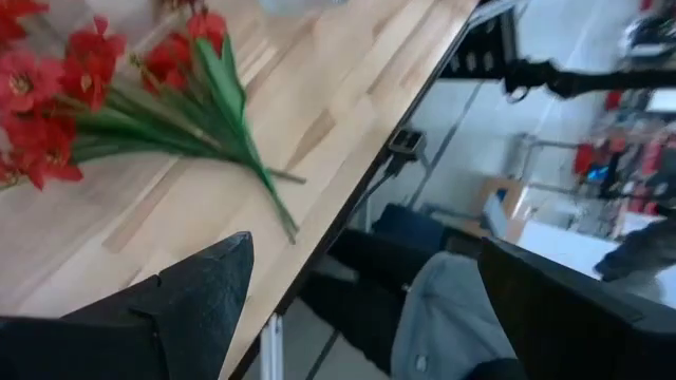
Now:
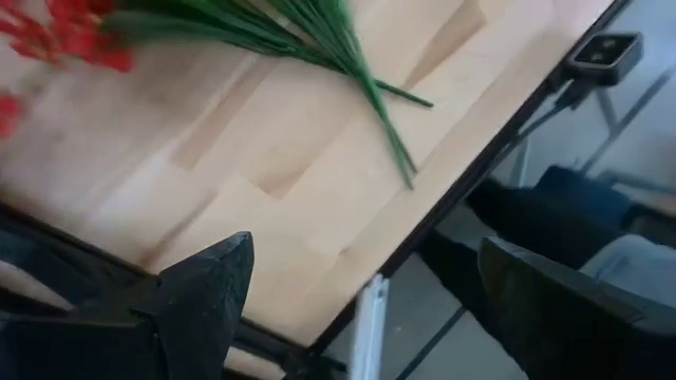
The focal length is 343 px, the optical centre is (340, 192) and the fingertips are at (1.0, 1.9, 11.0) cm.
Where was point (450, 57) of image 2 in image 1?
[314, 148]
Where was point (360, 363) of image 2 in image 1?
out of view
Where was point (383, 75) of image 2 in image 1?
[270, 164]
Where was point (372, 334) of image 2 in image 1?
[274, 362]
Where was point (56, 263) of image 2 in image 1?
out of view
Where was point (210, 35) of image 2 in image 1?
[147, 149]
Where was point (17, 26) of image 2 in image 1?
out of view
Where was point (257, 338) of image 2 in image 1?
out of view
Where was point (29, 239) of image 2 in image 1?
out of view
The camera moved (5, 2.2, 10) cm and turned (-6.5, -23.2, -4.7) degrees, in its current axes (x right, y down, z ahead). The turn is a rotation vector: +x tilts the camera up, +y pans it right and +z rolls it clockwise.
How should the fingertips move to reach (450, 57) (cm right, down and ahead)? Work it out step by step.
Same point in image 1: (314, 148)
Lens distortion: small
Without the rotation = (314, 148) rotated by (6.5, 23.2, 4.7) degrees = (464, 107)
Parallax in y = 107 - 57 = 50 px
Pixels from centre = 107 - 192 = -85 px
Depth = (focal length * move down - pixels from centre * move ahead) / parallax = (343 * 2.2 - (-85) * 10) / 50 = (754.6 - (-850)) / 50 = 1604.6 / 50 = 32.1 cm
Right of the camera ≈ 10.4 cm
Down from the camera ≈ -12.7 cm
From the fingertips = (right, down, depth) - fingertips = (10.4, -12.7, 32.1) - (1.0, 1.9, 11.0) = (9.4, -14.6, 21.1) cm
Between the fingers? no
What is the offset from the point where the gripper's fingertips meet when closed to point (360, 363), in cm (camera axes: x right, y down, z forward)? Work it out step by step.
Same point in image 1: out of view, so can't triangulate
Estimated depth ≈ 32.7 cm
Right of the camera = (x - centre x) * depth / focal length = (360 - 340) * 32.7 / 343 = 1.9 cm
Down from the camera = (y - centre y) * depth / focal length = (363 - 192) * 32.7 / 343 = 16.3 cm
From the fingertips = (right, down, depth) - fingertips = (1.9, 16.3, 32.7) - (1.0, 1.9, 11.0) = (0.9, 14.4, 21.7) cm
Between the fingers? no
